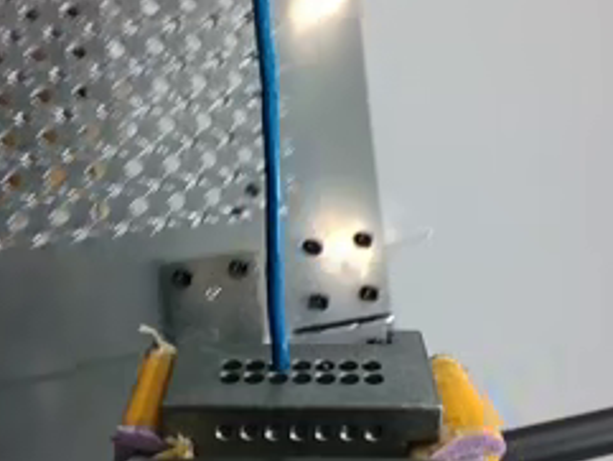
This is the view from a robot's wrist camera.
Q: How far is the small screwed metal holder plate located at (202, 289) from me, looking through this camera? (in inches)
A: Somewhere near 15.8 inches.
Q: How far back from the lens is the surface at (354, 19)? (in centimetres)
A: Roughly 42.5 centimetres.
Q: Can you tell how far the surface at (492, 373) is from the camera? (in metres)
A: Maybe 0.478 metres.
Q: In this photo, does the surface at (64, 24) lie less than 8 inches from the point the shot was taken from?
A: Nope
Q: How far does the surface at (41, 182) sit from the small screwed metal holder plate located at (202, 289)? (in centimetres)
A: Roughly 9.7 centimetres.
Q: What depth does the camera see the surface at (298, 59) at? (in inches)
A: It's 16.5 inches away.
